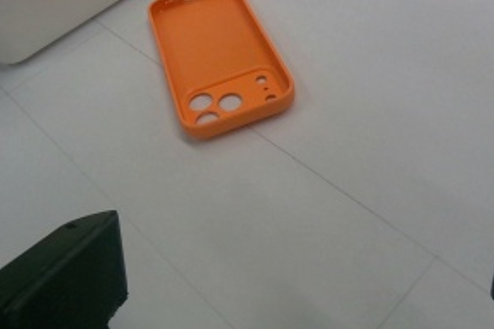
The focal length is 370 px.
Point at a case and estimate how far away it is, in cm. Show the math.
Pixel: (219, 64)
Opposite edges: (166, 74), (269, 41)
Apparent size = sqrt((269 - 166)**2 + (74 - 41)**2) = 108 px
Physical size ~ 7.7 cm
Depth = focal length * physical size / apparent size = 370 * 7.7 / 108 = 26.4 cm
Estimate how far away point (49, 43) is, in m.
0.30
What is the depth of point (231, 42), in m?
0.28
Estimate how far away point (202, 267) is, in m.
0.20
